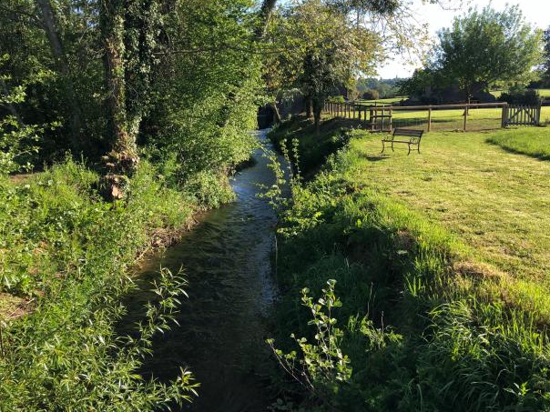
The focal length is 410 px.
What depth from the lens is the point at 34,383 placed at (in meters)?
3.49

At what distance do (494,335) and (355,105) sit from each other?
21.6 metres

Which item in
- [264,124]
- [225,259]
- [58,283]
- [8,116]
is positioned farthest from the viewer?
[264,124]

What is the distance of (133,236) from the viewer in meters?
7.50

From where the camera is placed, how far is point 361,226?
698 centimetres

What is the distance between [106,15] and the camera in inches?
412

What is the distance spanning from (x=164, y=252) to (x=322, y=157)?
10.6 m

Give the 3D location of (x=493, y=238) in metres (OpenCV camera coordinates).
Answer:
(3.21, 0.48, 5.86)

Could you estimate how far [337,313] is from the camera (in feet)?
17.9

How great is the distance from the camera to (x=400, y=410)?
3.52 metres

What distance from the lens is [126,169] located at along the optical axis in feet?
36.1

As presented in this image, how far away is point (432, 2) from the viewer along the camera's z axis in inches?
487

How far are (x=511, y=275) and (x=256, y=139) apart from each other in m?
13.1

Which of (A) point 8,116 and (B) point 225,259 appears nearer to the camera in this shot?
(A) point 8,116

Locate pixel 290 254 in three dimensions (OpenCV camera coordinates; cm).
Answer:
(33, 97, 818)

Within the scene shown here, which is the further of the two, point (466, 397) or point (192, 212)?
point (192, 212)

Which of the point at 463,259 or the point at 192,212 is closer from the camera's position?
the point at 463,259

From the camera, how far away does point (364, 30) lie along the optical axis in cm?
1453

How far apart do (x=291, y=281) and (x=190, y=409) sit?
2750mm

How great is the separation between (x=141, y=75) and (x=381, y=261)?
955 cm

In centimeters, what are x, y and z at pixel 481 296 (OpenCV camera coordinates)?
(220, 97, 427)

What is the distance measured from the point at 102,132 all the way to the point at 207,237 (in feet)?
19.4

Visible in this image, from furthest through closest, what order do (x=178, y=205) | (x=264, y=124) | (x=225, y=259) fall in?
(x=264, y=124), (x=178, y=205), (x=225, y=259)
